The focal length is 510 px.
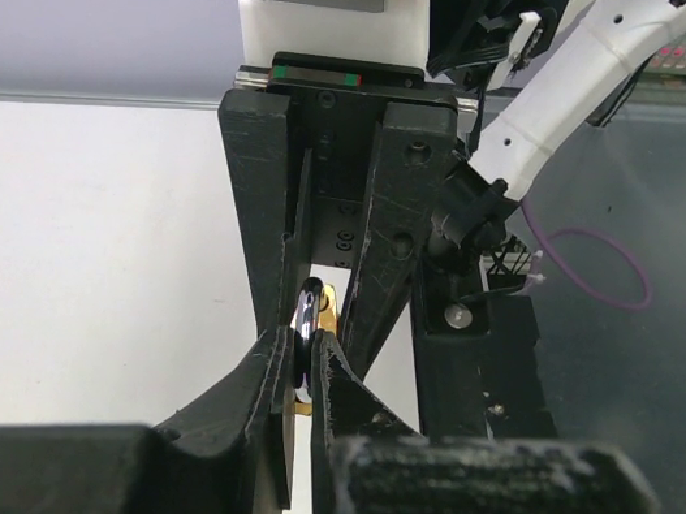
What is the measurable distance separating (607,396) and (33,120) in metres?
0.781

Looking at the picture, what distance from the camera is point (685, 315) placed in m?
0.595

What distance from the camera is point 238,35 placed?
68.5 centimetres

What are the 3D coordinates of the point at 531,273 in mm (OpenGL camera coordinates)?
(219, -20, -602)

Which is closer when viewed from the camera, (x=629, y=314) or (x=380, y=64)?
(x=380, y=64)

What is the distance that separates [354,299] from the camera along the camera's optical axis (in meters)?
0.181

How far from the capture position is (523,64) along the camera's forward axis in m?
0.261

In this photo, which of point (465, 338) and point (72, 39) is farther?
point (72, 39)

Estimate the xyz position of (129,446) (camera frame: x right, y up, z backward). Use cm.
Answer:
(-1.4, -1.3, -3.3)

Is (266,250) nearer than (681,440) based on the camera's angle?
Yes

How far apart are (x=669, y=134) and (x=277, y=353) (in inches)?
32.64

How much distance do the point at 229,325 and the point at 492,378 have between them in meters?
0.282

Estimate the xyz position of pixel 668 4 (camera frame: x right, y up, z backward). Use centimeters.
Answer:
(24.2, 18.7, -39.6)

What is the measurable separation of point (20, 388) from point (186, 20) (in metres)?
0.487

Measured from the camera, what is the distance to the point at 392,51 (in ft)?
0.525

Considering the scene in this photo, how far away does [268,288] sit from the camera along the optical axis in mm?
183

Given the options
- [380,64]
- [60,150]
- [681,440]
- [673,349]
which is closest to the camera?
[380,64]

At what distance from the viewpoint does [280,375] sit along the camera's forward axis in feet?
0.342

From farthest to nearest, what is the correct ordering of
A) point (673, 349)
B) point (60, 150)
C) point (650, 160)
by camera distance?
point (650, 160) > point (60, 150) > point (673, 349)

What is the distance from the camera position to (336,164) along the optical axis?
0.183 meters

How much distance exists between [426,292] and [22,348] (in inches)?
16.95

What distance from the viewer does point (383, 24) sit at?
5.99 inches
